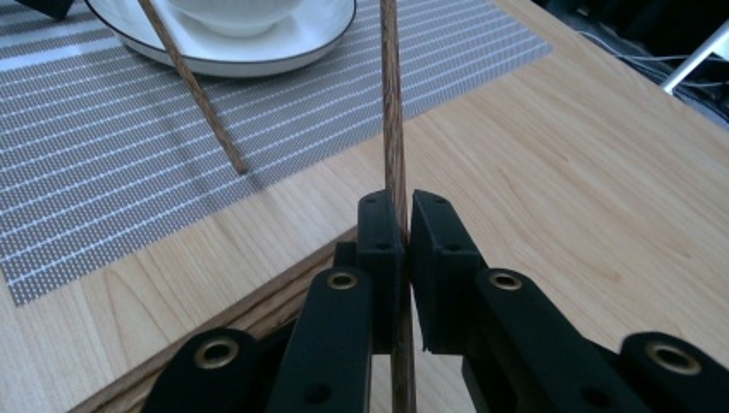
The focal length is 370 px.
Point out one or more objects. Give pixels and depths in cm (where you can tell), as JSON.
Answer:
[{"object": "resting chopstick", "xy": [193, 92], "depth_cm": 20.5}, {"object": "plate", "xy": [293, 47]}]

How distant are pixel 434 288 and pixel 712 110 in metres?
2.081

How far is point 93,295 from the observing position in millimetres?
162

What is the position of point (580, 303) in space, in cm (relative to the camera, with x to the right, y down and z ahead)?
(12.2, 5.4, 20.9)

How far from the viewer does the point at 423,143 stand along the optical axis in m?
0.256

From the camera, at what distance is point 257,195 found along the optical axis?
207mm

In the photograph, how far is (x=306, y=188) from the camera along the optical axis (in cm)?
21.6

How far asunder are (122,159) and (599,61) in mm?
423

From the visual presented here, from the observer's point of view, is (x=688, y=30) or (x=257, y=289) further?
(x=688, y=30)

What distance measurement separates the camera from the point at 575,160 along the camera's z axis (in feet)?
0.909

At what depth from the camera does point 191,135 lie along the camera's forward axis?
22.0 cm

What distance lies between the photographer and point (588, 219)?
24.6 centimetres

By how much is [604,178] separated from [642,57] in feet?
5.833

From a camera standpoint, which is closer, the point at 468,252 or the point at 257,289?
the point at 468,252

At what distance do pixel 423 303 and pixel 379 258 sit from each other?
1.7 centimetres

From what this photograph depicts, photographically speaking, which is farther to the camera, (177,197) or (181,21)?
(181,21)

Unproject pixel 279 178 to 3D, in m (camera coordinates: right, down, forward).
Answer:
(-0.048, -0.017, 0.216)

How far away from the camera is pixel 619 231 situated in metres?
0.246
